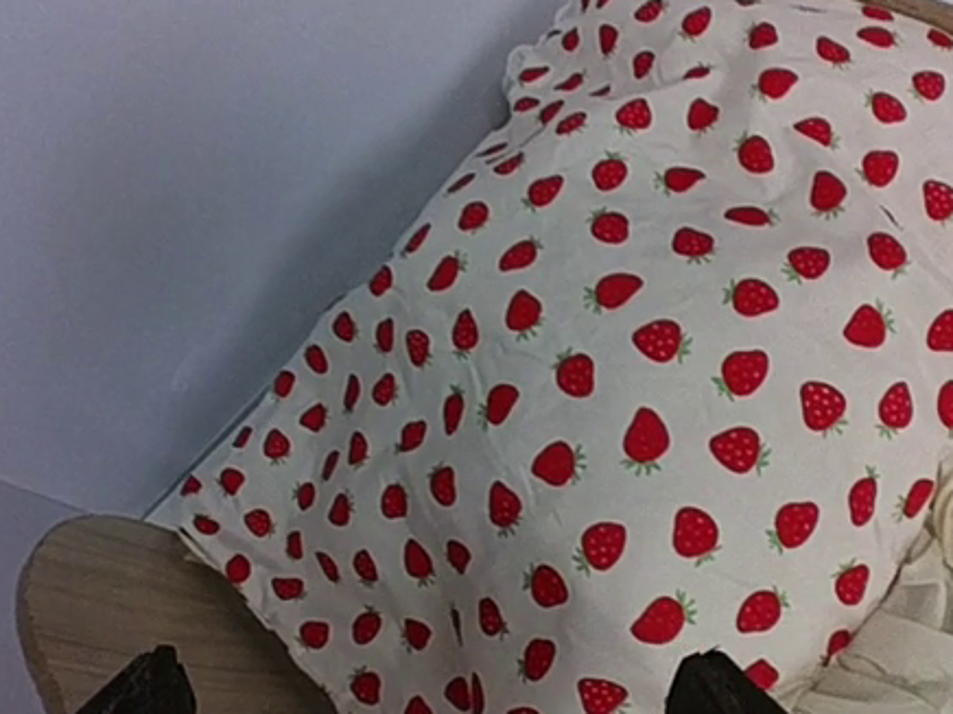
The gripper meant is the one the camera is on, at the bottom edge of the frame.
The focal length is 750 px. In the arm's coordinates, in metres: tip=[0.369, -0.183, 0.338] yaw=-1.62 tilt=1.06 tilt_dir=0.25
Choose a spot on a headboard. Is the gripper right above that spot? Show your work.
Headboard: at (162, 603)
Spot straight below the gripper: (663, 703)
Gap right in the picture ≈ -0.242 m
Gap up in the picture ≈ 0.049 m
Picture right, in the arm's axes = (cos(yaw), sin(yaw)) = (cos(-1.62), sin(-1.62)) = (-0.049, -0.999)
Picture up, in the arm's axes = (-sin(yaw), cos(yaw)) = (0.999, -0.049)
Move = gap right × picture right + gap up × picture up = -0.242 × (-0.049, -0.999) + 0.049 × (0.999, -0.049) = (0.061, 0.239) m
Target = tip + move = (0.369, -0.183) + (0.061, 0.239) = (0.430, 0.056) m
Distance to move = √(0.061² + 0.239²) = 0.247 m
Lined up (within 0.02 m)? 0.247 ≥ 0.02, so no
